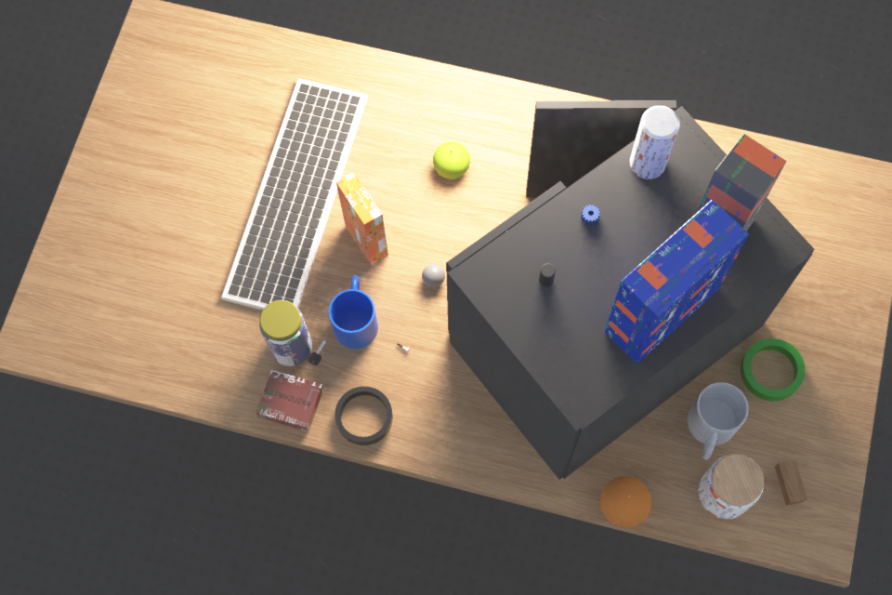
### How far is the box located at x=674, y=281 from me, looking through this camera?
1.60 metres

### Say how far the jar located at x=285, y=333 is from the gear located at x=588, y=212.
0.51 metres

### How far into the scene is the keyboard located at x=295, y=196, counting from the camera?
2.21 metres

### Tell me the distance from the camera to the gear located at x=588, y=212.
1.84 metres

### In terms of depth, which comes first from the camera: the point at x=757, y=352 or the point at x=207, y=504?
the point at x=757, y=352

